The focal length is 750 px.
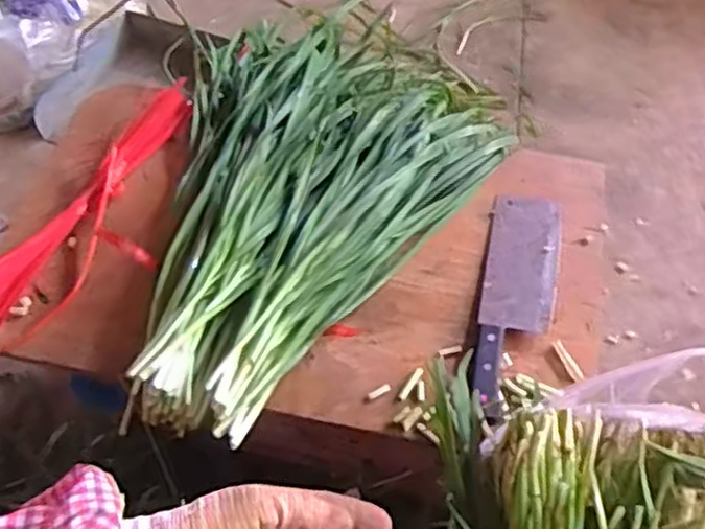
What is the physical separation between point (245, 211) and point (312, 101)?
0.192 meters

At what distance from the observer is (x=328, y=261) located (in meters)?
0.719

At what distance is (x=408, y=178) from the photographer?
79.7 centimetres

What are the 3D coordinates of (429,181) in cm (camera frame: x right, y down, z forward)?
(8.4, -9.0, 81.6)

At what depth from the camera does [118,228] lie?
0.811 m

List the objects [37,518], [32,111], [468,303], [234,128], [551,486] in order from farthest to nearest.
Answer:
[32,111] > [234,128] > [468,303] > [551,486] > [37,518]

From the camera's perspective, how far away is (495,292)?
762 mm

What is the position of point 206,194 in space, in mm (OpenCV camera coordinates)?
(-150, -71, 776)

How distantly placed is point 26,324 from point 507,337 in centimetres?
47.5

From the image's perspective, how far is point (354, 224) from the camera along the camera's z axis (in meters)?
0.752

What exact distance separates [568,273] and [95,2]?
1.146 metres

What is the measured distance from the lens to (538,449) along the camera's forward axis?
0.544 meters

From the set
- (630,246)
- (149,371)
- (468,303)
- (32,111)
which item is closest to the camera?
(149,371)

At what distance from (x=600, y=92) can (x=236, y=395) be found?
41.21 inches

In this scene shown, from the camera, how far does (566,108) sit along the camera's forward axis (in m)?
1.377

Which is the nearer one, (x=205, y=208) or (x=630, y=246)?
(x=205, y=208)

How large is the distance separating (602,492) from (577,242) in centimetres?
30.4

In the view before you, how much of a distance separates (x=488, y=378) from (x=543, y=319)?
0.099 m

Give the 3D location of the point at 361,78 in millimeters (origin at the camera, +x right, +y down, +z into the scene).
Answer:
(11, -222, 903)

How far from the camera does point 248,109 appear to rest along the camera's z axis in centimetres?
85.9

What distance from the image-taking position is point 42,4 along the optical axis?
1360 millimetres

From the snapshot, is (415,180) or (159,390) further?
(415,180)

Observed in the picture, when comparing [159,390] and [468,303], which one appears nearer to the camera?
[159,390]
